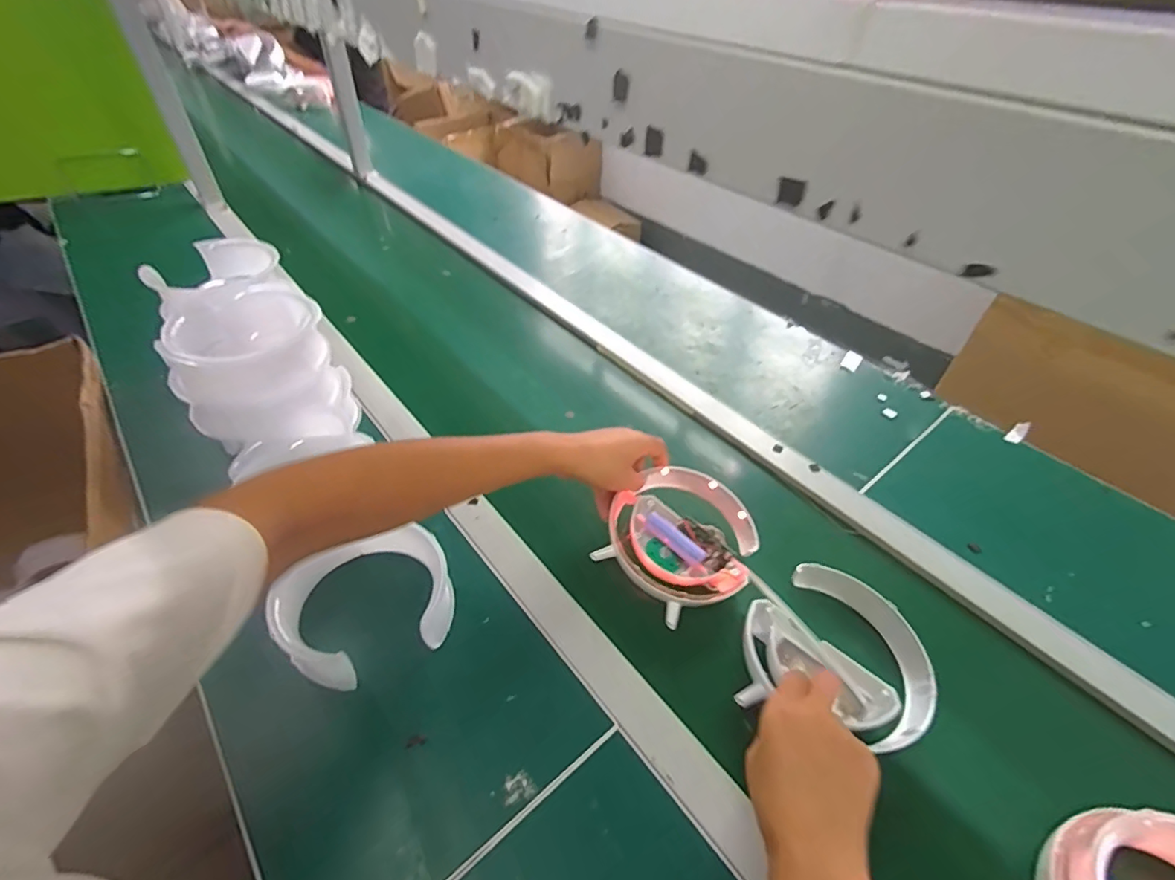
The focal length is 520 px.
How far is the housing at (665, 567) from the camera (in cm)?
53.1
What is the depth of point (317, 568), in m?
0.437
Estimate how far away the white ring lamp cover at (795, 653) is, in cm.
46.1
